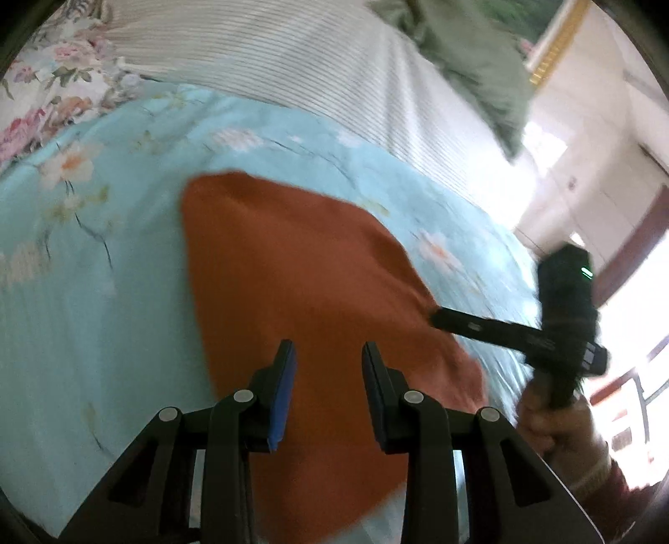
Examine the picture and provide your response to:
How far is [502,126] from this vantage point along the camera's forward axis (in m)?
0.506

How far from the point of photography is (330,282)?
0.206m

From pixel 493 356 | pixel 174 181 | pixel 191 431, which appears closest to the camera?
pixel 191 431

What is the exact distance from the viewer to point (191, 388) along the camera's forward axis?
0.133 m

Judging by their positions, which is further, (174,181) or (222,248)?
(174,181)

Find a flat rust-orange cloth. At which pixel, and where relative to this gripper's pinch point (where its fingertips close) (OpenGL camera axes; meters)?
(301, 268), offset (-0.021, 0.045, -0.070)

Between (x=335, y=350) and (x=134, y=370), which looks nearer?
(x=134, y=370)

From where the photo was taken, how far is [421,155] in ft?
1.719

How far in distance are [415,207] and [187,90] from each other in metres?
0.463

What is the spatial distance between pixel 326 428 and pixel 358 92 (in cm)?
51.4

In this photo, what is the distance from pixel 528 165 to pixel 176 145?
3.390 feet

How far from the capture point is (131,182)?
0.616 feet

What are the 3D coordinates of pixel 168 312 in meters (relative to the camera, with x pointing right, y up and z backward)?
(-0.111, -0.021, -0.153)

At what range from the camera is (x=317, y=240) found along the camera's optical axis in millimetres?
232

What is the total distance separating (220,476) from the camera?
45mm

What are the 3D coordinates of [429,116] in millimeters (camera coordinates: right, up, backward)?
(223, 369, -458)

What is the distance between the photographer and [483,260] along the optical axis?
46.5 cm

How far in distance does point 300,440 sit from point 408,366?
0.343 ft
